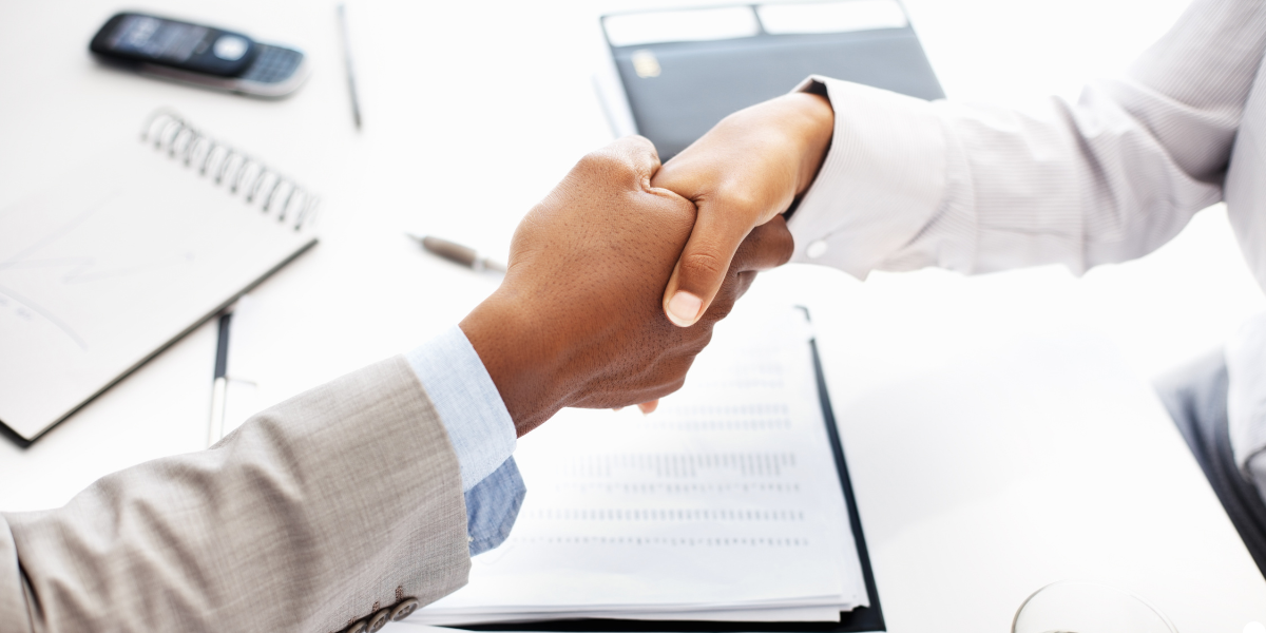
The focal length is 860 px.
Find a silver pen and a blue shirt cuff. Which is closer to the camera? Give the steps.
Silver pen: at (221, 380), depth ~ 45.7 cm
Blue shirt cuff: at (466, 404), depth ~ 35.9 cm
Compare the depths: 35.9 < 45.7
Answer: blue shirt cuff
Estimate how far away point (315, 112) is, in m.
0.60
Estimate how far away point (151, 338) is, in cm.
46.5
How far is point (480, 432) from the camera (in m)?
0.36
